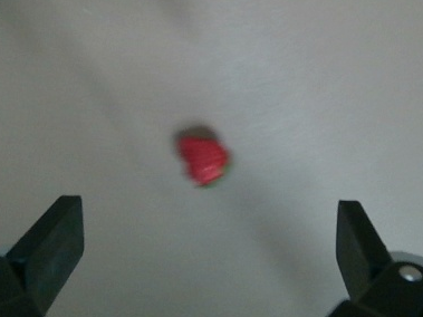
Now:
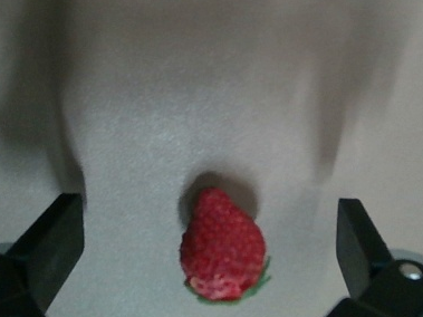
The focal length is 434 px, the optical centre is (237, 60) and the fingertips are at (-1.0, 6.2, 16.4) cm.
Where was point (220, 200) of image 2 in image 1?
[200, 143]
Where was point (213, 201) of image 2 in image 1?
[195, 144]
